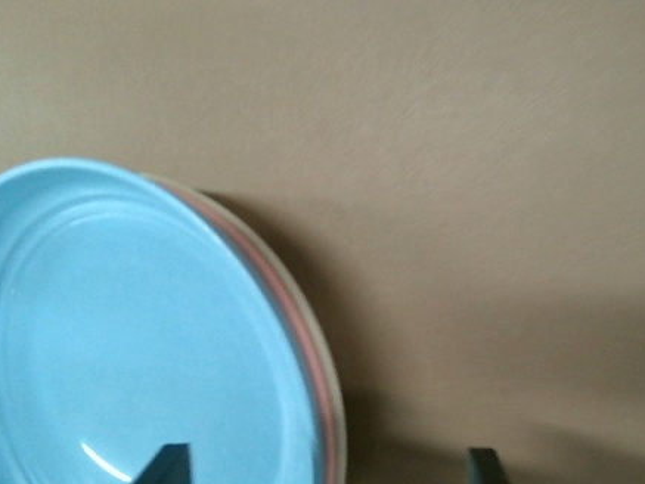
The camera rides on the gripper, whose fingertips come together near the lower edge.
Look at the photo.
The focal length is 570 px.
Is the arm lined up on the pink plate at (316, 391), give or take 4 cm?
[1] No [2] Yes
2
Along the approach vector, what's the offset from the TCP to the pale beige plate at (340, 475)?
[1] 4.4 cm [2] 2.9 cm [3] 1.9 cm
2
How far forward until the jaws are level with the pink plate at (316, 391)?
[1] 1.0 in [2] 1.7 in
1
